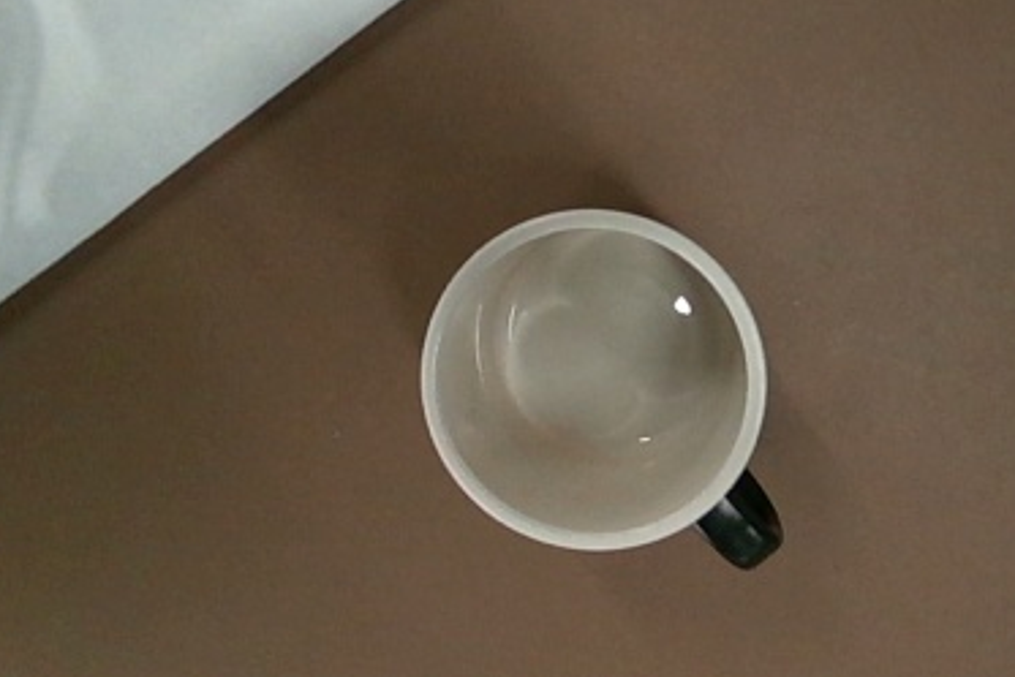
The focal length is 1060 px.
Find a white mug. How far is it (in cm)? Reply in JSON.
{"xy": [591, 382], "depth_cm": 37.2}
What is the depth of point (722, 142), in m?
0.362
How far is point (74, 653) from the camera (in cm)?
39.3
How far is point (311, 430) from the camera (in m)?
0.379
